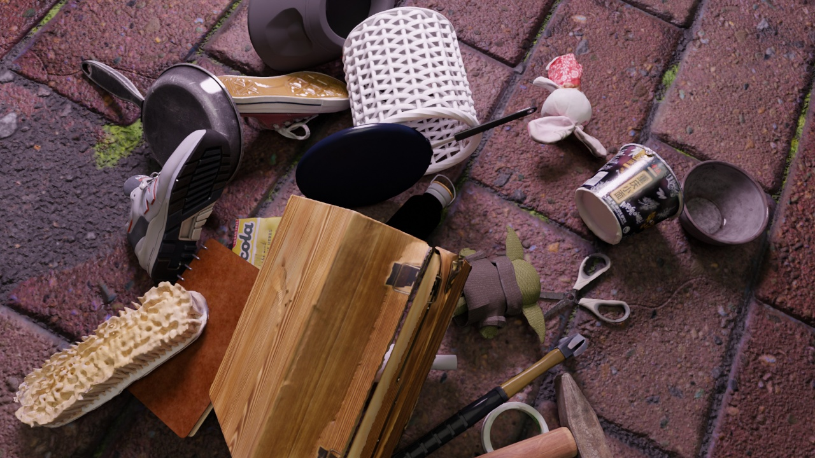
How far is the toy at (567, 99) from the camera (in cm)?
98.8
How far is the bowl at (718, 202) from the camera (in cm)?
94.9
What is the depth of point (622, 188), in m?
0.86
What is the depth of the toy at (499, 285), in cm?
86.0
